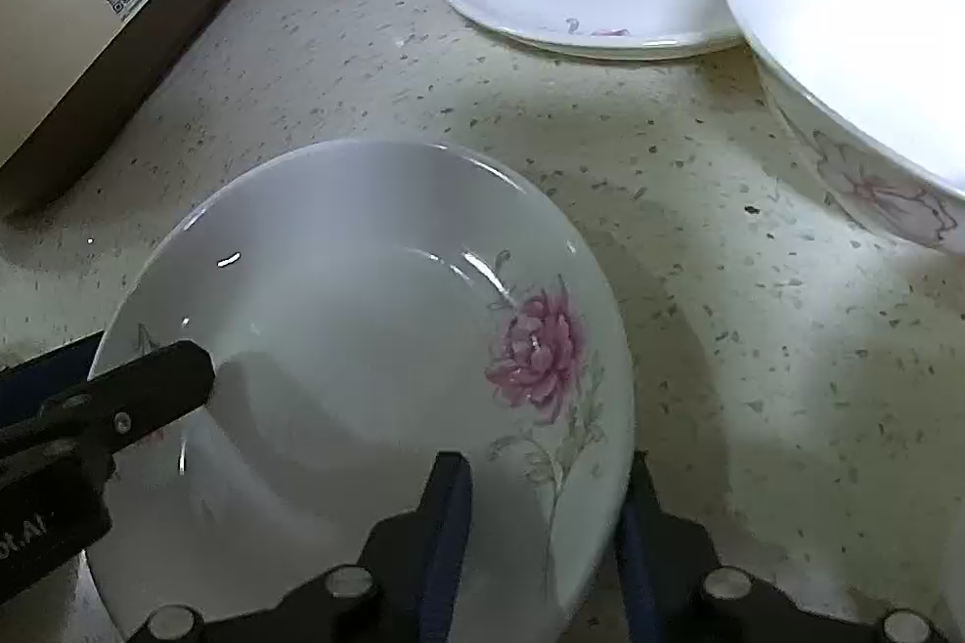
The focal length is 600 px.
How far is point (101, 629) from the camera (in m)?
0.14
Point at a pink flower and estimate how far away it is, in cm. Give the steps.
Position in the image: (541, 346)
Edges: (515, 406), (568, 299)
Size in pixels = √((568 - 515)² + (406 - 299)²) = 119 px
True size ≈ 2.7 cm
Depth = focal length × true size / size in pixels = 600 × 2.7 / 119 = 13.6 cm
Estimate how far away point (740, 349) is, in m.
0.15
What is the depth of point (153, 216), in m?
0.20
